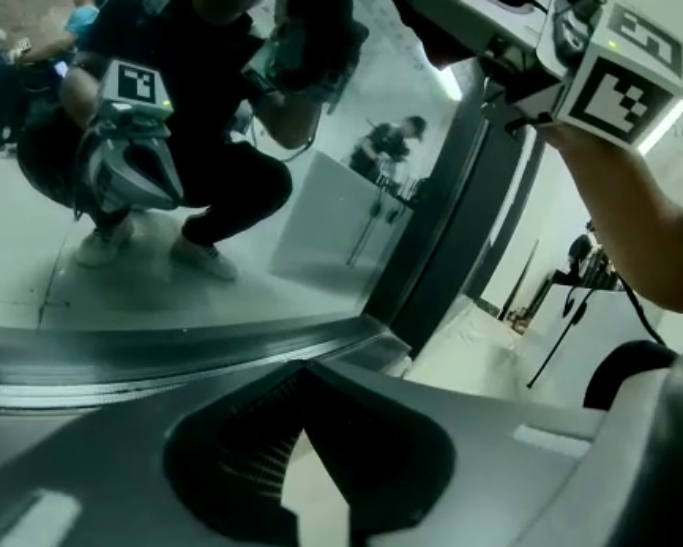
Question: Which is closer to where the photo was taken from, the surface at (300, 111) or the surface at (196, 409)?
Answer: the surface at (196, 409)

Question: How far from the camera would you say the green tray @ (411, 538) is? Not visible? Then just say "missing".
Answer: missing

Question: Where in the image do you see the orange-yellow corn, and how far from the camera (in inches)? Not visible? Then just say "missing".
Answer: missing

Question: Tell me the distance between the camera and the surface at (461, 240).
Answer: 21.2 inches

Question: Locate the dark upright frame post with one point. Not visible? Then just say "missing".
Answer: (451, 226)

